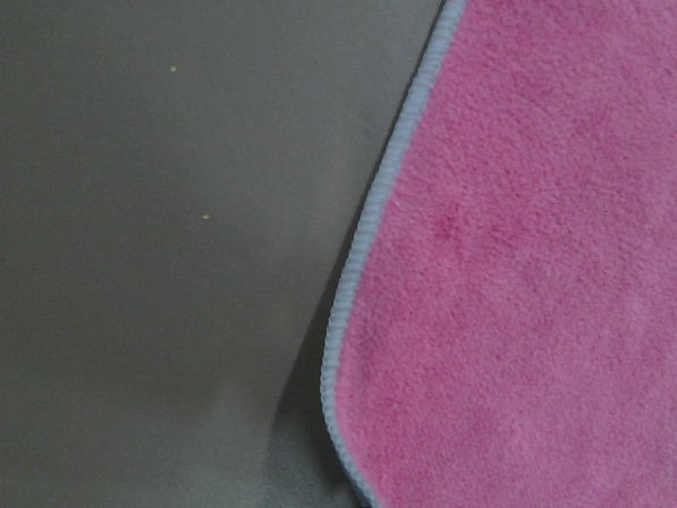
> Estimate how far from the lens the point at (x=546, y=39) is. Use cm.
17.6cm
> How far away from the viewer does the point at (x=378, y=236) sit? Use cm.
16.8cm
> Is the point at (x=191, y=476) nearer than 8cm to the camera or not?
Nope
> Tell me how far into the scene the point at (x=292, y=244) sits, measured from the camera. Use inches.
6.4in
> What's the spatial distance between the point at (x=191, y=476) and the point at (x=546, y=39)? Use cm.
18.2cm
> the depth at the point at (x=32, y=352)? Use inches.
5.7in
